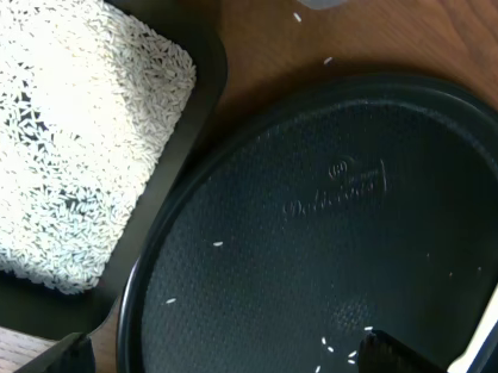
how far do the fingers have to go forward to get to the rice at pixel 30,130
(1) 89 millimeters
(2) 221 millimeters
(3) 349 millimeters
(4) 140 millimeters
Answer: 4
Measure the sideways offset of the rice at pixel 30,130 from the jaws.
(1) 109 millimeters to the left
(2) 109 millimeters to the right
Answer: 1
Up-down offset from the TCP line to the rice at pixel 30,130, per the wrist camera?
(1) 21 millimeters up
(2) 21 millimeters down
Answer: 1
